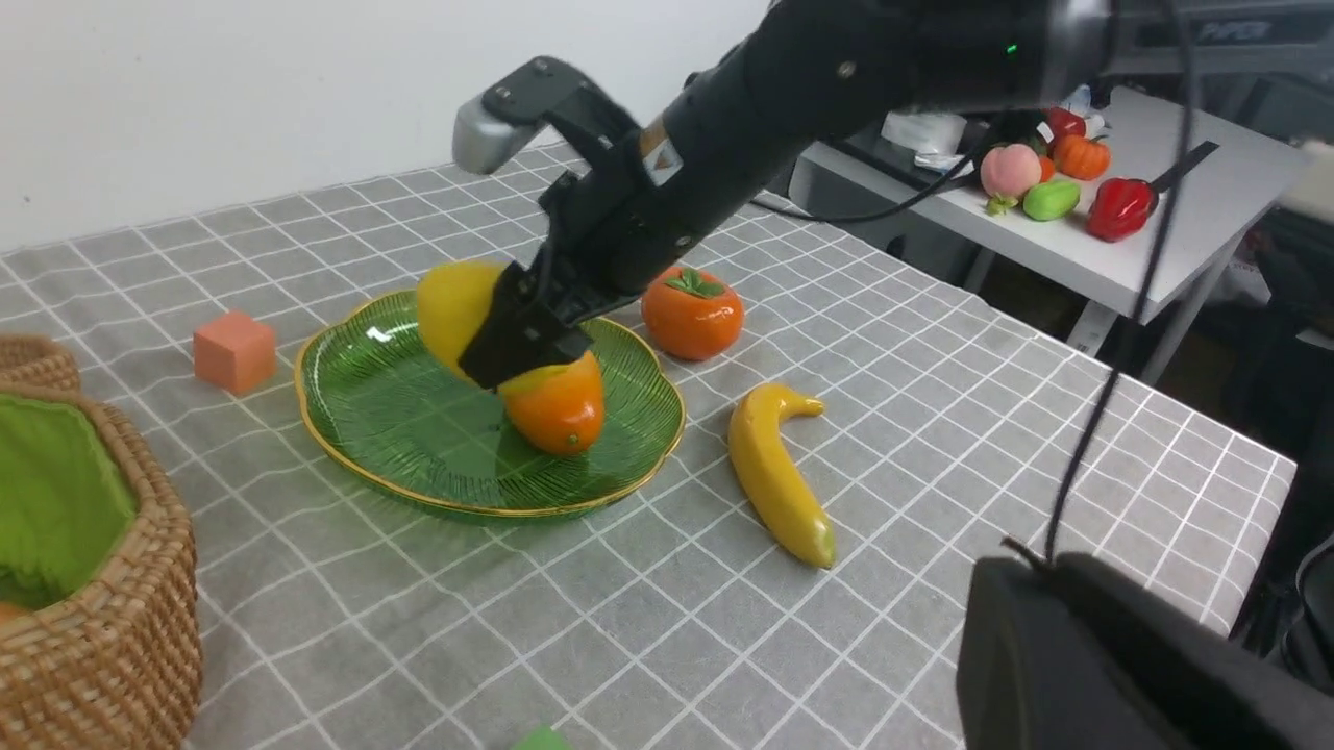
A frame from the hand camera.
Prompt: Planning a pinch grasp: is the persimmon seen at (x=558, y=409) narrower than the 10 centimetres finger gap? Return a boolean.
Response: true

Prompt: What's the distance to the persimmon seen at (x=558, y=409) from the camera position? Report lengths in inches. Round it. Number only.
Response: 23

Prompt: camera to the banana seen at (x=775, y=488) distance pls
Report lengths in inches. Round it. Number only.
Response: 24

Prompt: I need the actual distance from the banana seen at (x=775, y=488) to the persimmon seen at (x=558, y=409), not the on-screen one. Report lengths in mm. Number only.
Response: 151

